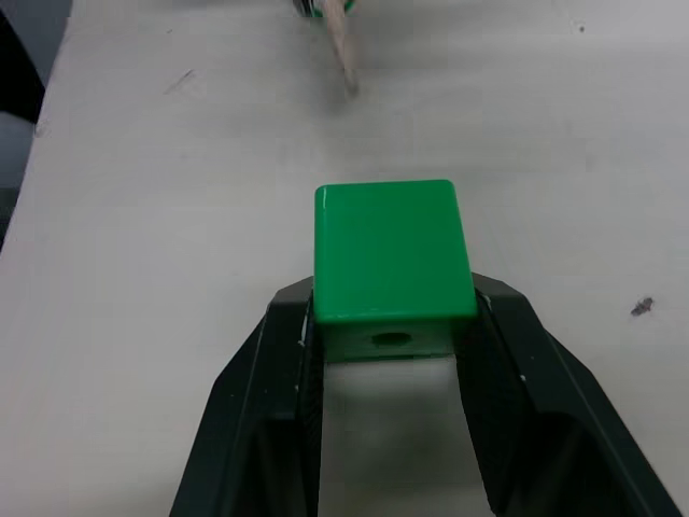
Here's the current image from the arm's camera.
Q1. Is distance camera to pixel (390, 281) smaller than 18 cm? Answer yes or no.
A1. yes

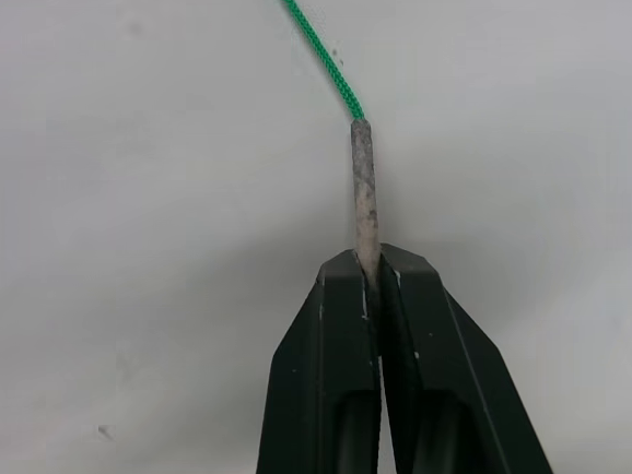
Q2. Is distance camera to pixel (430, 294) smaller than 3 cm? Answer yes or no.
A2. no

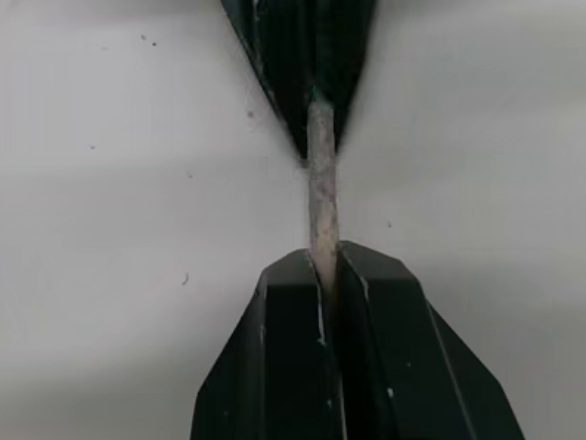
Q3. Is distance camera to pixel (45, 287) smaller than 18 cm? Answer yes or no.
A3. yes

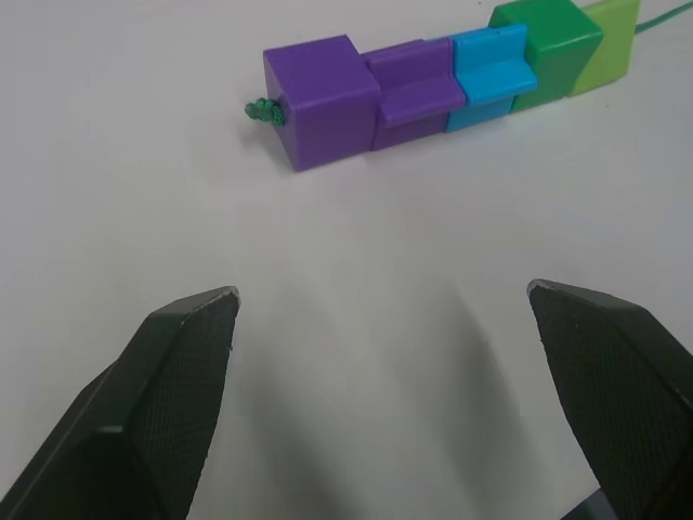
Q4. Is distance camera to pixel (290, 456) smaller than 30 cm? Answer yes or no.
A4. yes

